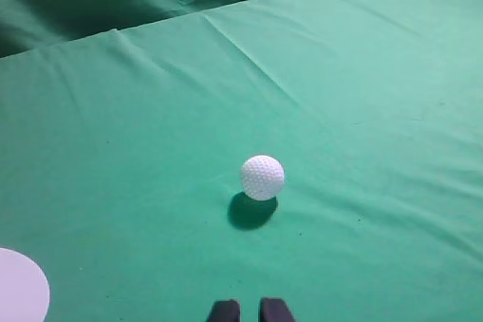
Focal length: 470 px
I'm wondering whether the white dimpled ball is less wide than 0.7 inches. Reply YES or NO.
NO

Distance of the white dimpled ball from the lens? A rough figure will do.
15 inches

